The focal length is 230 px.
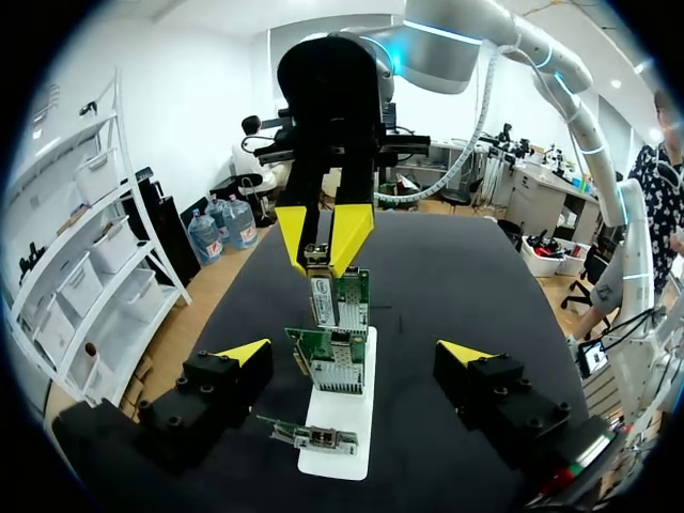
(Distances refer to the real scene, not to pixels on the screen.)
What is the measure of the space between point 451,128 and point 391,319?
2.897 meters

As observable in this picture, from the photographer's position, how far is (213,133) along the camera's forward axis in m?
1.907

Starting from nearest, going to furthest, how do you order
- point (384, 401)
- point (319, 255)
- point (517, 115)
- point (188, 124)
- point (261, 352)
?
point (261, 352), point (319, 255), point (384, 401), point (188, 124), point (517, 115)

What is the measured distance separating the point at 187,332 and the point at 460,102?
11.890ft

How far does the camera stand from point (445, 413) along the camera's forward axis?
223 millimetres

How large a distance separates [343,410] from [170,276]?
1.578m

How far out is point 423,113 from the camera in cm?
225.5

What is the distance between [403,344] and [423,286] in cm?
13.6

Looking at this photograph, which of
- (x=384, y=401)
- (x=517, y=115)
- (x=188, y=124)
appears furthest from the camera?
(x=517, y=115)

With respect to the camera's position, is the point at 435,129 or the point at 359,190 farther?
the point at 435,129

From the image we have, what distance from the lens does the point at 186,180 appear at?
5.609 ft

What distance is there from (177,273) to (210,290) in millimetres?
343

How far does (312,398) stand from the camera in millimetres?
248

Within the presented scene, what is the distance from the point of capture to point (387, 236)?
0.553 meters

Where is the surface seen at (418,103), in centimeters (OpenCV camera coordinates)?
(81.4, -195.0, 218.5)

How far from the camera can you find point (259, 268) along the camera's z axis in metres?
0.470

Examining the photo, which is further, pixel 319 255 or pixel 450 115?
pixel 450 115

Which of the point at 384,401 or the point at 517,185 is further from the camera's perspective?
the point at 517,185

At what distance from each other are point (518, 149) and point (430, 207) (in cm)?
125.1

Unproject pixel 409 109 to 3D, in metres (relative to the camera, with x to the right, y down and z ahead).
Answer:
(0.708, -1.868, 2.247)

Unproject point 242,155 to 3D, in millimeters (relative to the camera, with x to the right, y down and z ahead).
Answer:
(-1051, -1009, 1790)

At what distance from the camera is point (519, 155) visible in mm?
1461

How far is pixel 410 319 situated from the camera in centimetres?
35.3
